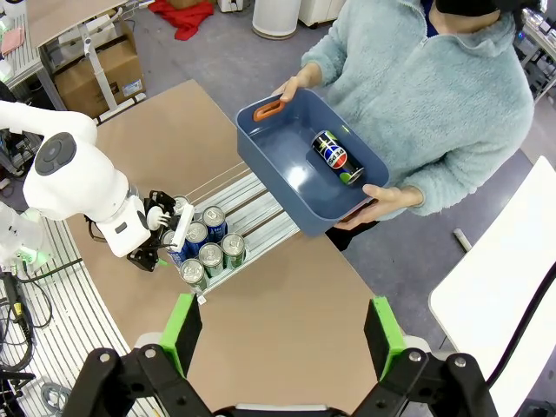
* **the dark Pepsi can at <348, 169> measured length:** 0.130 m
